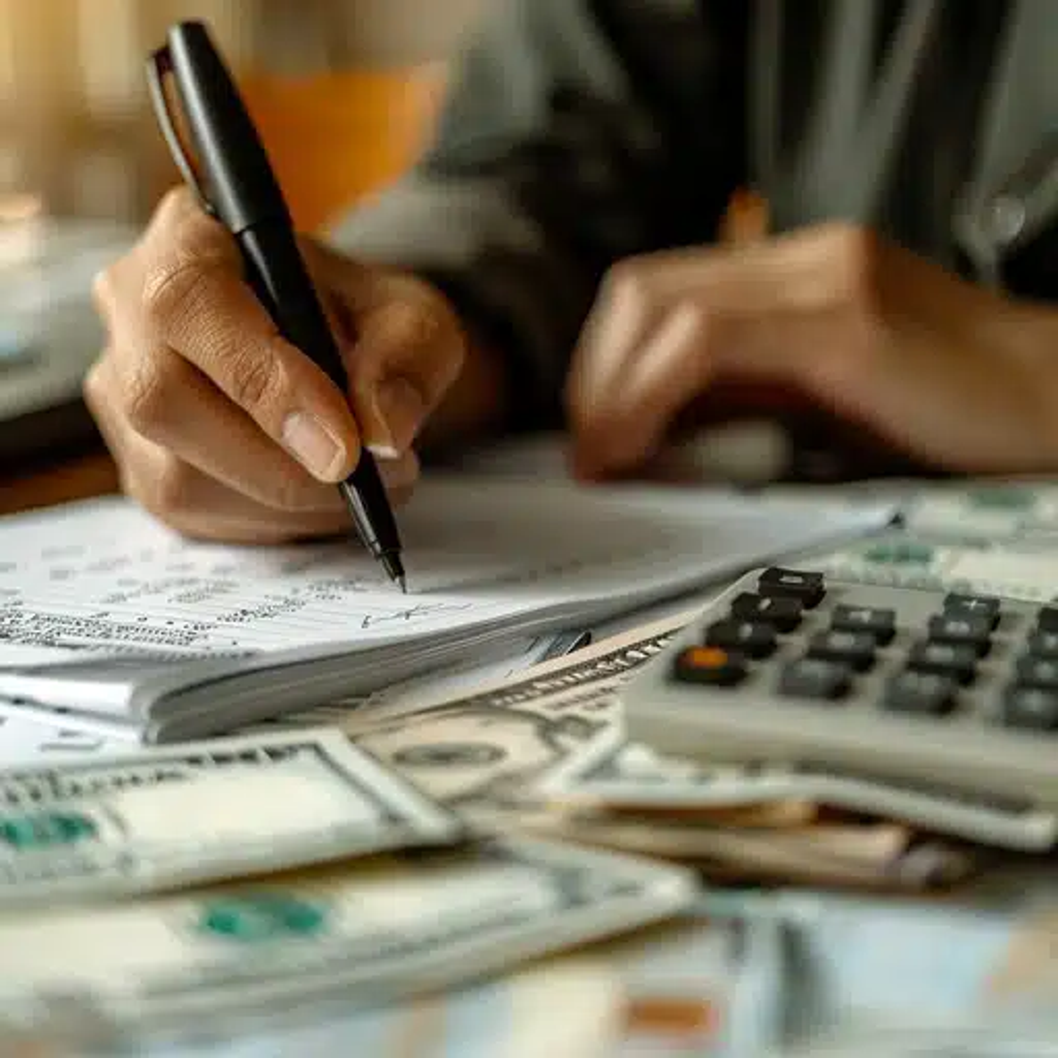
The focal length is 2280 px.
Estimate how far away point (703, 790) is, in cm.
40.6
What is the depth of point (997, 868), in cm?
40.7
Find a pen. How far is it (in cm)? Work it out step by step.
Position in the image: (259, 236)
Edges: (172, 29), (403, 587)
Span in the image = sqrt((403 - 172)**2 + (587 - 29)**2) = 604 px
True span ~ 15.3 cm
Depth = focal length * true span / span in the image = 2280 * 15.3 / 604 = 57.8 cm
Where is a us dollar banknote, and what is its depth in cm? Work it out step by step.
Position in the image: (513, 722)
Edges: (393, 767), (687, 618)
Span in the image = sqrt((687 - 393)**2 + (767 - 618)**2) = 330 px
True span ~ 6.6 cm
Depth = focal length * true span / span in the image = 2280 * 6.6 / 330 = 45.6 cm
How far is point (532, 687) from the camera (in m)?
0.478
